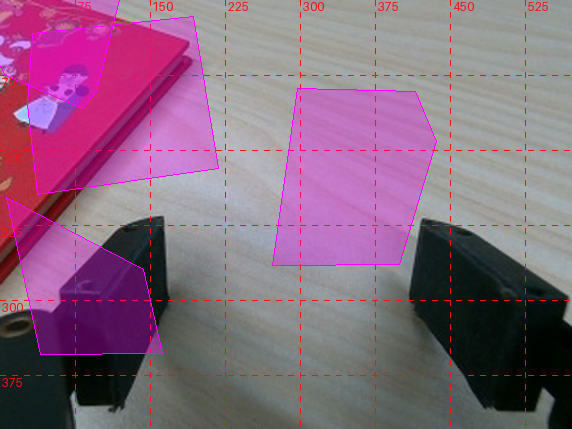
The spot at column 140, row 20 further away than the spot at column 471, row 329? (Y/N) Y
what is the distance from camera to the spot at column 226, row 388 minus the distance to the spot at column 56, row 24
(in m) about -0.049 m
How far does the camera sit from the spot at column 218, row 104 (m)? about 0.141 m
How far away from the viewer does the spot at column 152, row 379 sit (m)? about 0.092 m
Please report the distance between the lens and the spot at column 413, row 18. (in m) about 0.175 m
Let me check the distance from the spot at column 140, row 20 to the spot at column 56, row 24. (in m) about 0.035 m
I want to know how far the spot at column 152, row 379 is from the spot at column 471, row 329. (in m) about 0.071 m
